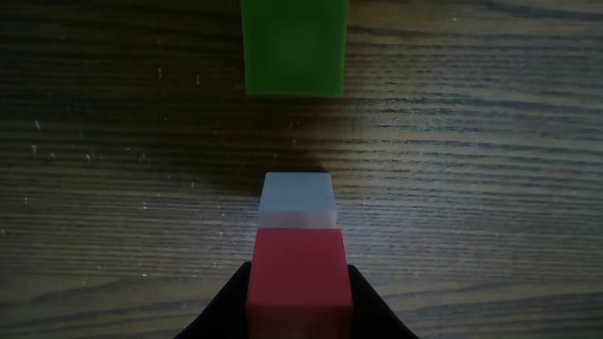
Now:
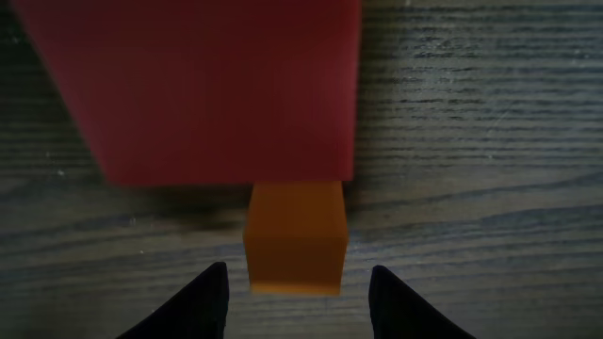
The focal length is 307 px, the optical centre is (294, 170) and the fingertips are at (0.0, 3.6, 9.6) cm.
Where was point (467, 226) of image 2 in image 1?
[408, 314]
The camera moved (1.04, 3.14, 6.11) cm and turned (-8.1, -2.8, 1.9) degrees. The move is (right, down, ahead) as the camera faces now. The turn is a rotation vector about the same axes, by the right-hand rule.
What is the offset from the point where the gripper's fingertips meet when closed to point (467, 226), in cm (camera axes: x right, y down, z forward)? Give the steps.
In image 1: (408, 314)
Lens distortion: small
With the camera's turn undone = (408, 314) rotated by (8.1, 2.8, -1.9) degrees = (423, 262)
Parallax in x = 423 - 467 = -44 px
Pixels from centre = 423 - 294 = 129 px
Depth = (focal length · move right - pixels from centre · move ahead) / parallax = (307 · 1.04 - 129 · 6.11) / (-44) = (319.28 - 788.19) / (-44) = -468.91 / (-44) = 10.7 cm
Right of the camera = (x - centre x) · depth / focal length = (467 - 294) · 10.7 / 307 = 6.0 cm
Down from the camera = (y - centre y) · depth / focal length = (226 - 170) · 10.7 / 307 = 2.0 cm
Offset = (right, down, depth) - fingertips = (6.0, 2.0, 10.7) - (0.0, 3.6, 9.6) = (6.0, -1.6, 1.1) cm
Between the fingers? no
